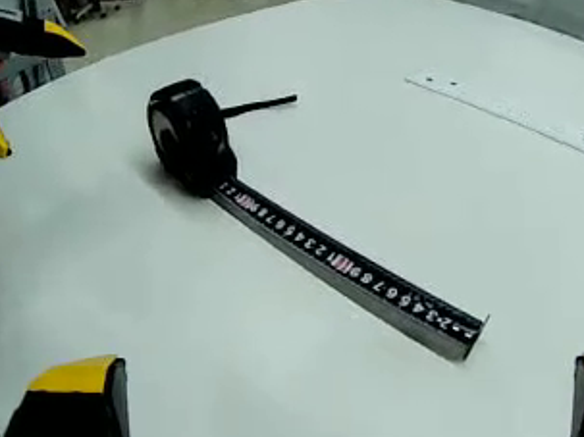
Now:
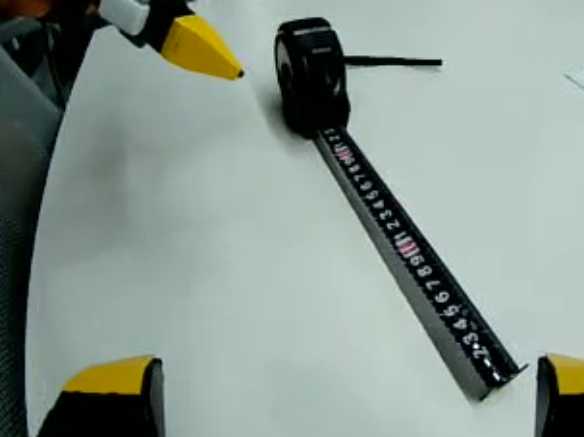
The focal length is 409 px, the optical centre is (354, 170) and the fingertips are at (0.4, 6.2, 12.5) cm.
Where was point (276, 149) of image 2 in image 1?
[179, 214]
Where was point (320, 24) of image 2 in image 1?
[192, 85]
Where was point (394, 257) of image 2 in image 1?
[334, 275]
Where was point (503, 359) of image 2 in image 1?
[466, 320]
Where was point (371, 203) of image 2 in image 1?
[292, 238]
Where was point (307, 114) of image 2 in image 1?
[198, 174]
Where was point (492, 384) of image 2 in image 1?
[468, 342]
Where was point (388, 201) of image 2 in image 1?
[307, 231]
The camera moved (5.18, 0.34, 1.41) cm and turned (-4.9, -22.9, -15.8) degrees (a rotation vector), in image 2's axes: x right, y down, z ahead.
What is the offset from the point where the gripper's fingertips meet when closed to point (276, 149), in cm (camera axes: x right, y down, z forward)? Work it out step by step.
In image 1: (179, 214)
Lens distortion: too large to triangulate
Depth by eye: about 32.6 cm
Right of the camera: about -6.3 cm
Down from the camera: about -1.8 cm
Offset = (right, down, depth) - fingertips = (-6.3, -1.8, 32.6) - (0.4, 6.2, 12.5) = (-6.7, -8.0, 20.1) cm
Between the fingers? no
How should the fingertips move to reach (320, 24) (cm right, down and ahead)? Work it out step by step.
In image 1: (192, 85)
Lens distortion: too large to triangulate
Depth by eye: about 31.5 cm
Right of the camera: about -2.7 cm
Down from the camera: about -11.9 cm
Offset = (right, down, depth) - fingertips = (-2.7, -11.9, 31.5) - (0.4, 6.2, 12.5) = (-3.1, -18.1, 19.0) cm
Between the fingers? no
